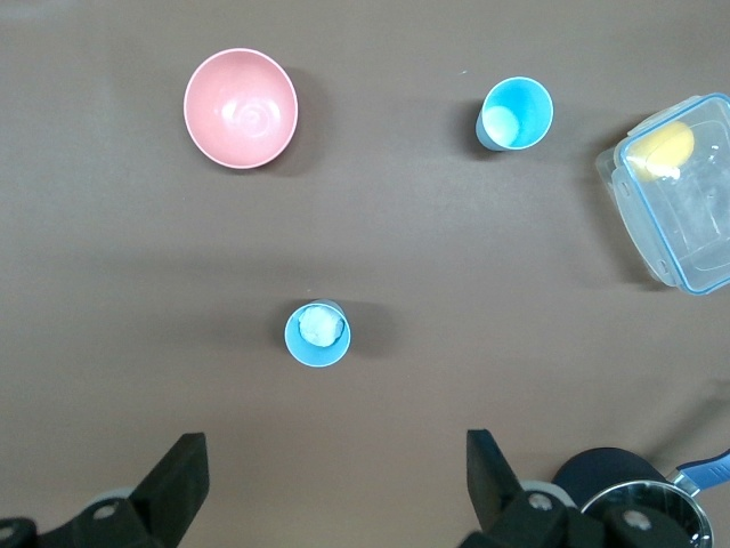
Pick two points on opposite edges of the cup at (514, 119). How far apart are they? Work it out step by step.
True size ≈ 8.2 cm
Edge pixels: (514, 78), (514, 150)
Size in the image = 150 − 78 = 72 px
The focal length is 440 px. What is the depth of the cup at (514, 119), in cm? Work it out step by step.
Depth = focal length × true size ÷ size in the image = 440 × 8.2 ÷ 72 = 50.1 cm
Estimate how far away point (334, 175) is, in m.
0.565
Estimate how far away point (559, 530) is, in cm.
9.5
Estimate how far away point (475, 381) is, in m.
0.597
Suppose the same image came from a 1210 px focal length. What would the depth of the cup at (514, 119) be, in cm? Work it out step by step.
Depth = focal length × true size ÷ size in the image = 1210 × 8.2 ÷ 72 = 137.8 cm
